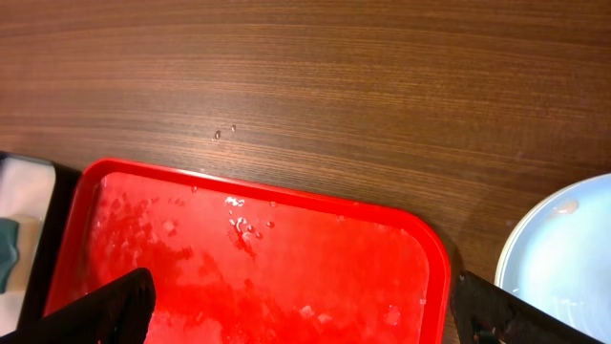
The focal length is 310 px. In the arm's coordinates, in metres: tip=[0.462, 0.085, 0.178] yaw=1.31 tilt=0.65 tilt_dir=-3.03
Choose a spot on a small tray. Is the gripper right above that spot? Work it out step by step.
Small tray: pixel (283, 266)
Spot straight below the gripper: (359, 245)
Offset right in the picture ≈ -0.070 m
Offset up in the picture ≈ -0.020 m
Picture right, in the arm's axes = (cos(yaw), sin(yaw)) = (cos(1.31), sin(1.31)) = (0.258, 0.966)
Picture up, in the arm's axes = (-sin(yaw), cos(yaw)) = (-0.966, 0.258)
Move = offset right × picture right + offset up × picture up = -0.070 × (0.258, 0.966) + (-0.020) × (-0.966, 0.258) = (0.001, -0.073) m
New position = tip + move = (0.462, 0.085) + (0.001, -0.073) = (0.463, 0.012) m
Length of the move = √(0.001² + (-0.073)²) = 0.073 m
Lined up (within 0.02 m)? 0.073 ≥ 0.02, so no
